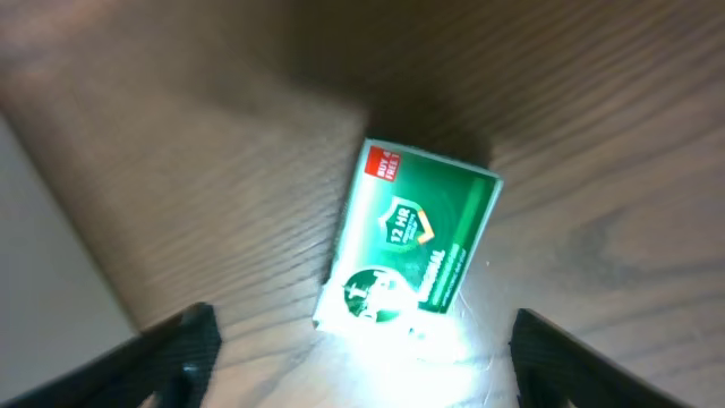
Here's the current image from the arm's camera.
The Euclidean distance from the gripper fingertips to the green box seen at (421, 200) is 61 mm.
